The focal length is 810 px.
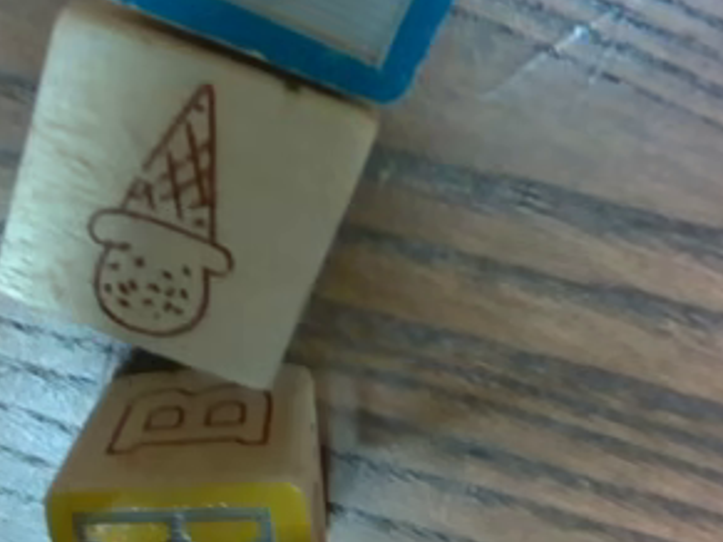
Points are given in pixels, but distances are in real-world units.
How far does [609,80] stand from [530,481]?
54mm

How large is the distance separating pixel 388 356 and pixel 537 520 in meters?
0.034

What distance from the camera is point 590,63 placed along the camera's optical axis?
0.335 feet

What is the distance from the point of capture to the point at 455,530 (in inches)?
4.80

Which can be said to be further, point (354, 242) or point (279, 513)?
point (354, 242)

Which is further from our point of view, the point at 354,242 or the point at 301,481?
the point at 354,242

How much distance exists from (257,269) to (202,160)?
12mm

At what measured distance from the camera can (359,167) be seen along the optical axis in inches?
2.95

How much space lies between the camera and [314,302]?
110 mm

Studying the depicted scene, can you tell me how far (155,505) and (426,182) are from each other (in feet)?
0.169

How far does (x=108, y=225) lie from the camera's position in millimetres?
75

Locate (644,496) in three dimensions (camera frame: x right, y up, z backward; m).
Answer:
(0.039, -0.032, -0.121)

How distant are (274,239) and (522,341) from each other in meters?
0.048

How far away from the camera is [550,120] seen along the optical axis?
0.104 meters

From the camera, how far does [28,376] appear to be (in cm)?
11.2

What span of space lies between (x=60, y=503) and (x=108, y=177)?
38mm

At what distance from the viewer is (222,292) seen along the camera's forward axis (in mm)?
77

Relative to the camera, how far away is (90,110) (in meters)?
0.072

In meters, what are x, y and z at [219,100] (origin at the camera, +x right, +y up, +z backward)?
(-0.013, 0.015, -0.072)

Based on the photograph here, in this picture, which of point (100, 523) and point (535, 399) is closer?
point (100, 523)

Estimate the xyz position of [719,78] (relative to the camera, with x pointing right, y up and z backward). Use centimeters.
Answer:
(3.9, 2.2, -10.4)
